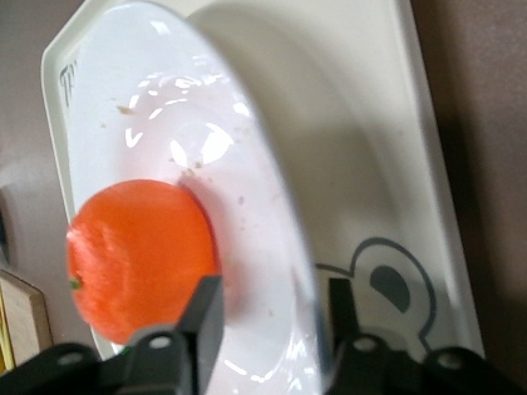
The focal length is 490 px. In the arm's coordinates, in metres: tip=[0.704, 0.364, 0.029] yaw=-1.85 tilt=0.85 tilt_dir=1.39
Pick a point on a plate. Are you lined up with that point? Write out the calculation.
Plate: pixel (180, 115)
Going straight down, the gripper lands at: (340, 275)
Offset right in the picture ≈ -0.097 m
Offset up in the picture ≈ 0.052 m
Picture right, in the arm's axes = (cos(yaw), sin(yaw)) = (cos(-1.85), sin(-1.85)) = (-0.276, -0.961)
Picture up, in the arm's axes = (-sin(yaw), cos(yaw)) = (0.961, -0.276)
Move = offset right × picture right + offset up × picture up = -0.097 × (-0.276, -0.961) + 0.052 × (0.961, -0.276) = (0.077, 0.079) m
Target = tip + move = (0.704, 0.364) + (0.077, 0.079) = (0.781, 0.443) m
Distance to move = √(0.077² + 0.079²) = 0.110 m
Lined up (within 0.02 m)? 0.110 ≥ 0.02, so no
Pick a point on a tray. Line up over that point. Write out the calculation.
Tray: pixel (318, 15)
Going straight down, the gripper lands at: (340, 275)
Offset right in the picture ≈ -0.011 m
Offset up in the picture ≈ 0.097 m
Picture right, in the arm's axes = (cos(yaw), sin(yaw)) = (cos(-1.85), sin(-1.85)) = (-0.276, -0.961)
Picture up, in the arm's axes = (-sin(yaw), cos(yaw)) = (0.961, -0.276)
Move = offset right × picture right + offset up × picture up = -0.011 × (-0.276, -0.961) + 0.097 × (0.961, -0.276) = (0.096, -0.016) m
Target = tip + move = (0.704, 0.364) + (0.096, -0.016) = (0.800, 0.348) m
Distance to move = √(0.096² + (-0.016)²) = 0.097 m
Lined up already (within 0.02 m)? 0.097 ≥ 0.02, so no
